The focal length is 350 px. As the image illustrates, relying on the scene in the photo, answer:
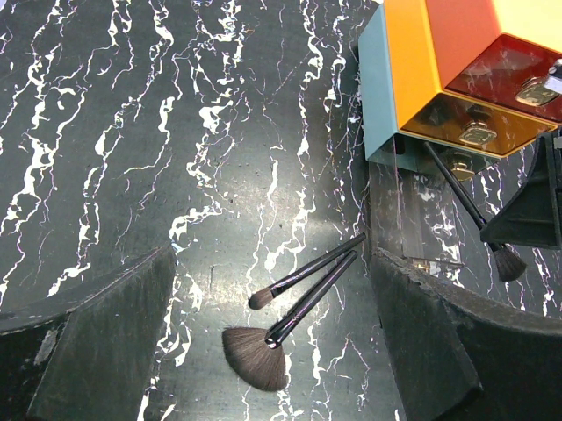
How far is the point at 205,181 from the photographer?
1.295 ft

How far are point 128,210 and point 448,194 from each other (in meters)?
0.431

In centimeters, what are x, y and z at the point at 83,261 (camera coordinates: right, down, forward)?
(-18.3, 4.7, 32.7)

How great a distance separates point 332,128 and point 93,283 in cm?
42.5

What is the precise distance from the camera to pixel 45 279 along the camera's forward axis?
0.313 meters

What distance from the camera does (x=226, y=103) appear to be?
44.2 cm

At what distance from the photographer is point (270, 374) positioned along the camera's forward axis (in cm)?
33.2

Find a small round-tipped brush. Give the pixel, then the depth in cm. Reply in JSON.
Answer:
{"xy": [307, 267], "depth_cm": 38.7}

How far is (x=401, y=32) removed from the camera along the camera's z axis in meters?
0.432

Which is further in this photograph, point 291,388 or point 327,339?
point 327,339

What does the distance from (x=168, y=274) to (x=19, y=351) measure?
8.1cm

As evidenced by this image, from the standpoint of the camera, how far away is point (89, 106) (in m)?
0.385

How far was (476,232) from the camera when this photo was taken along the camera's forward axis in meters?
0.489

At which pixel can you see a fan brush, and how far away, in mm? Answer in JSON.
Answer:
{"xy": [290, 326], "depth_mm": 353}

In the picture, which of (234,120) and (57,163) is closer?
(57,163)

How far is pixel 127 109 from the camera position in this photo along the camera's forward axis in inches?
15.67

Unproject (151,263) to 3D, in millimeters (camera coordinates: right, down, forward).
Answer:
(-44, 18, 122)

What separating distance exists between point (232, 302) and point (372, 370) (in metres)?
0.171

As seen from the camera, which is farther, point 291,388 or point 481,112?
point 481,112

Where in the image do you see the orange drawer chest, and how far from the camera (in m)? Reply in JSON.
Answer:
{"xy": [457, 70], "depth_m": 0.330}
